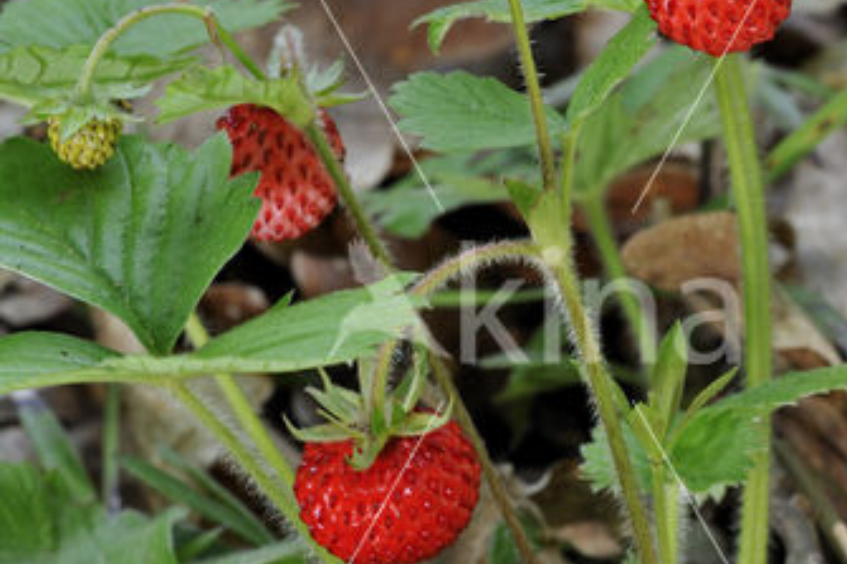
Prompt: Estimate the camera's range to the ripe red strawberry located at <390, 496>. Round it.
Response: It's 7 inches away.

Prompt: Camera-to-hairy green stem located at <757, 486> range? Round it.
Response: It's roughly 8 inches from the lens.

